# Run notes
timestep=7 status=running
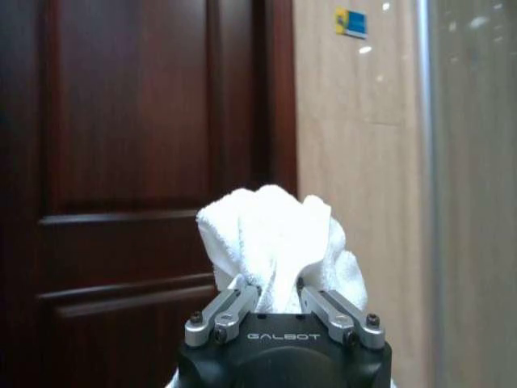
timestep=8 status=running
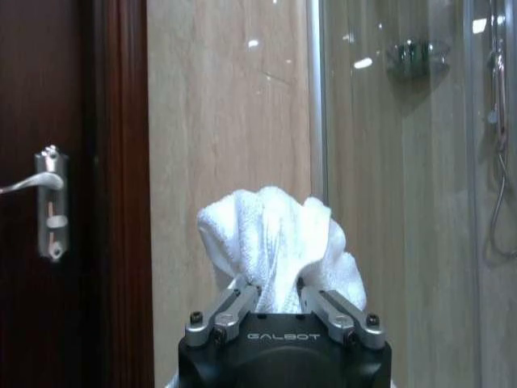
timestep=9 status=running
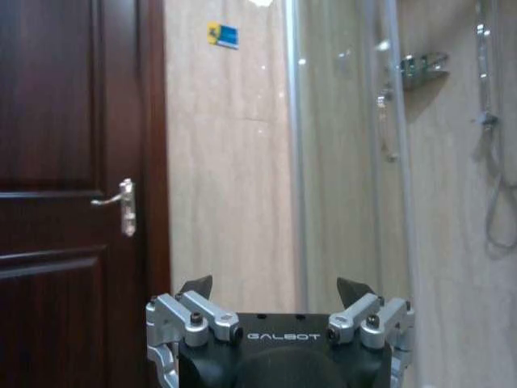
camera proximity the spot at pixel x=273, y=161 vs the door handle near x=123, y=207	The door handle near x=123, y=207
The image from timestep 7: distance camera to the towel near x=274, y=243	19.4 cm
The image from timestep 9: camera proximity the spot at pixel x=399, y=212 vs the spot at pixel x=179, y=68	The spot at pixel x=399, y=212
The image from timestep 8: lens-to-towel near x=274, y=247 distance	19.1 cm
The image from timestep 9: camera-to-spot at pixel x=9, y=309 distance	74.3 cm
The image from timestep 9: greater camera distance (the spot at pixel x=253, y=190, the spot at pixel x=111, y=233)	The spot at pixel x=253, y=190
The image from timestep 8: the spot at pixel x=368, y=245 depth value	70.8 cm
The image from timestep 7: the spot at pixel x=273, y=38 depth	73.1 cm
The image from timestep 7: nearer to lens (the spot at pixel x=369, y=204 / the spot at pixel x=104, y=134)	The spot at pixel x=104, y=134
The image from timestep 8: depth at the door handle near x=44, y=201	42.6 cm
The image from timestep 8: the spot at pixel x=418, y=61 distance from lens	62.9 cm
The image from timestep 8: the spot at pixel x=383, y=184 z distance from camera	68.3 cm
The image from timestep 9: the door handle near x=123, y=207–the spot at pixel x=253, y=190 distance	45.6 cm
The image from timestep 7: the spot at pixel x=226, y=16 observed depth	76.9 cm
